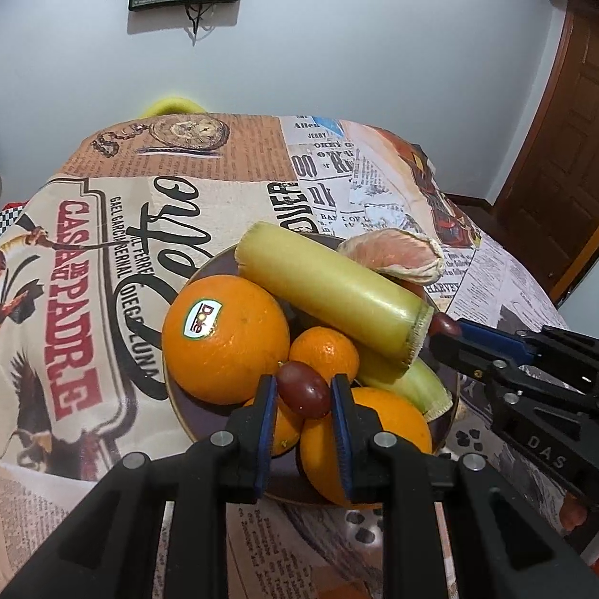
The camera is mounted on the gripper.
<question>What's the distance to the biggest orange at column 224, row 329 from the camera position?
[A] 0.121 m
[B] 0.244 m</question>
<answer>A</answer>
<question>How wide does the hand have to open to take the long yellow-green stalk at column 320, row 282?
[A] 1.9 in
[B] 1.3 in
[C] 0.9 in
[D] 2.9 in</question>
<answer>B</answer>
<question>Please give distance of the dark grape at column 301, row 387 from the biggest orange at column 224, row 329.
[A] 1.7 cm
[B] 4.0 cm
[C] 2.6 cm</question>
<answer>B</answer>
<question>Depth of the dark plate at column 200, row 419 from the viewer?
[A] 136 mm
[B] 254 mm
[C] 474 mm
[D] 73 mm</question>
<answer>A</answer>
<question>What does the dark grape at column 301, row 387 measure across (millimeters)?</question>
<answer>18 mm</answer>
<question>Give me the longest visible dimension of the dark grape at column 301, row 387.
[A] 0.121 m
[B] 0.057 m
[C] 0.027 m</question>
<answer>C</answer>
